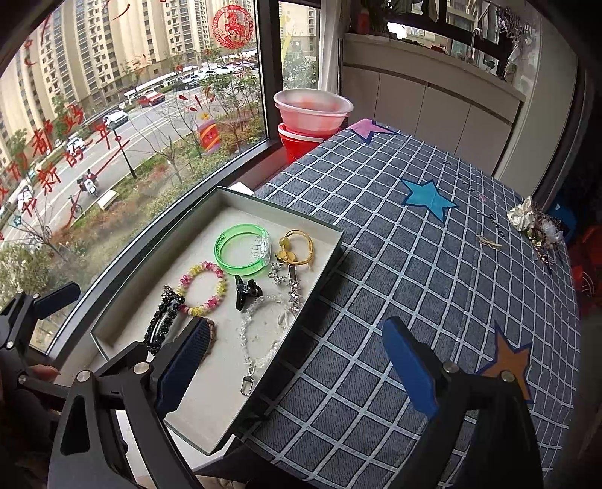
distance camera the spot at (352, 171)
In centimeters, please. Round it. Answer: roughly 41 centimeters
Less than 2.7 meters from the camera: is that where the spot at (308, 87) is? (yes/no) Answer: yes
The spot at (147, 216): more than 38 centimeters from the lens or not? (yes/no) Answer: yes
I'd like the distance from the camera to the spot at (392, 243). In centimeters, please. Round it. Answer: roughly 31 centimeters
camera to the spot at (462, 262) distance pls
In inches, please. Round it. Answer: roughly 11 inches
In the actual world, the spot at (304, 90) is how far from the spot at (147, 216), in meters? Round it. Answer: roughly 1.03 meters
